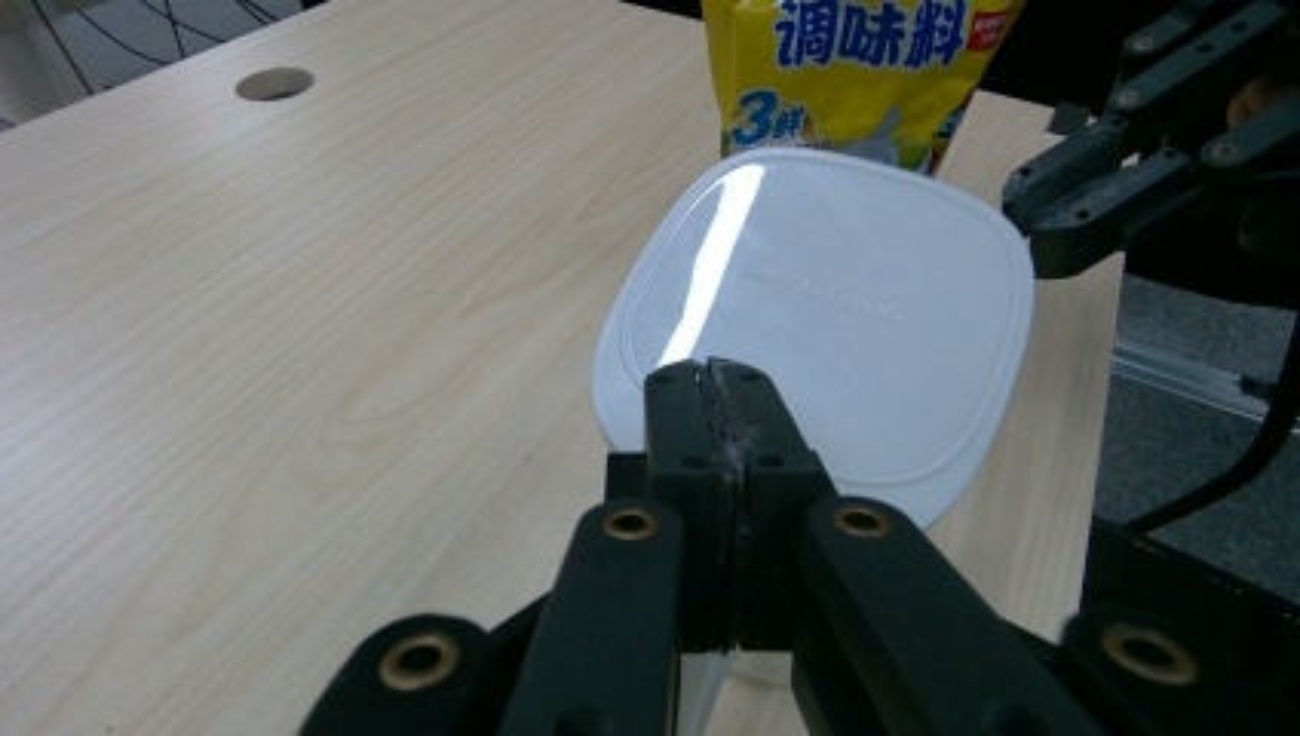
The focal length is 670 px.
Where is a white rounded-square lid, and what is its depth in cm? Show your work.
Position in the image: (832, 271)
Endpoints: (631, 277), (1014, 373)
Size in pixels = sqrt((1014 - 631)^2 + (373 - 277)^2) = 395 px
True size: about 7.7 cm
Distance = focal length * true size / size in pixels = 670 * 7.7 / 395 = 13.1 cm
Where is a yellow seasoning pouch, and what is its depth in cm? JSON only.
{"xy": [847, 75], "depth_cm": 23.4}
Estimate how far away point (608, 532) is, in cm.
7.1
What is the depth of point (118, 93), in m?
0.415
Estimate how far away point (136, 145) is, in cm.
37.6
